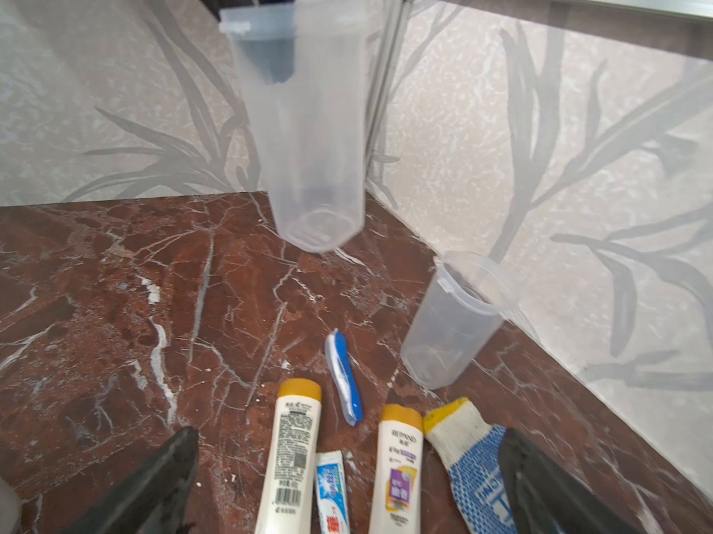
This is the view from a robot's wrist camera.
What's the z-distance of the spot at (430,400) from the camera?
34.9 centimetres.
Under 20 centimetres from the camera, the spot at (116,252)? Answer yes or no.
No.
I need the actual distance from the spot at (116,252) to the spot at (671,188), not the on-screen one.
69.1 centimetres.
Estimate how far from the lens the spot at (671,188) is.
36.2 centimetres.
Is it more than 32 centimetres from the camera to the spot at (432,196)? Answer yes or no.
Yes.
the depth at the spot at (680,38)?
33.8 centimetres.
